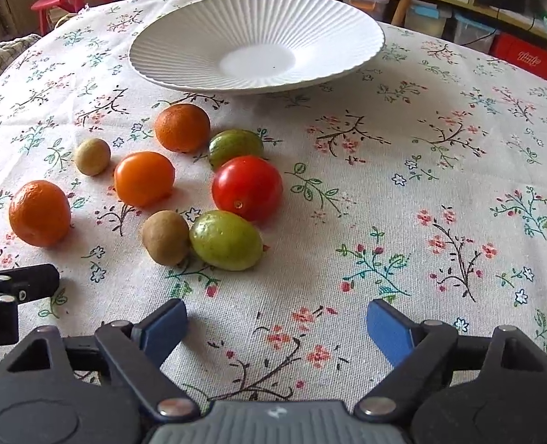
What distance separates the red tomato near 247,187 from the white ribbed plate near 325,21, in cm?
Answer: 22.5
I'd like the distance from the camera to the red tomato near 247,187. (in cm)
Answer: 16.9
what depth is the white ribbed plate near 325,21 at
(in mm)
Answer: 290
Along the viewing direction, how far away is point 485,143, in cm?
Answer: 23.1
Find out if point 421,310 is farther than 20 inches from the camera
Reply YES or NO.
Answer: NO
